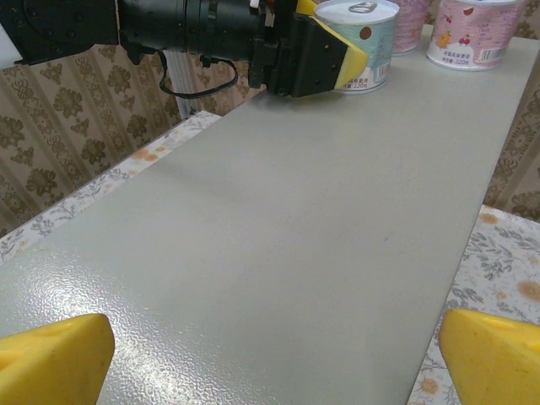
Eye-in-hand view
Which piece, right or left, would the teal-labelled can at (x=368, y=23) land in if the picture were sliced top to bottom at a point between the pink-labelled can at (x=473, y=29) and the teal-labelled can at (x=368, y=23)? left
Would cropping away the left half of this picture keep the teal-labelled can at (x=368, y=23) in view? yes
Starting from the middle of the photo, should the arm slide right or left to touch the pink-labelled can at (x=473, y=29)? right
